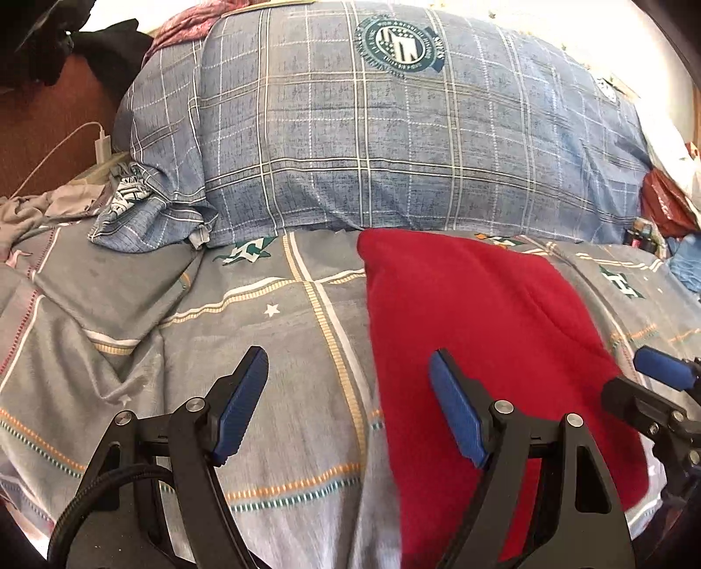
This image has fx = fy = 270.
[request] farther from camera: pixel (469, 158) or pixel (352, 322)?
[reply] pixel (469, 158)
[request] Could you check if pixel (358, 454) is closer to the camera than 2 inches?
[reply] nope
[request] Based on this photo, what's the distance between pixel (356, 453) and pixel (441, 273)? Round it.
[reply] 5 inches
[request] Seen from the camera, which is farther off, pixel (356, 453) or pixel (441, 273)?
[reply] pixel (441, 273)
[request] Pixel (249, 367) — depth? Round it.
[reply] 4 inches
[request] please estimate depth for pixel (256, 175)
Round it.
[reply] 15 inches
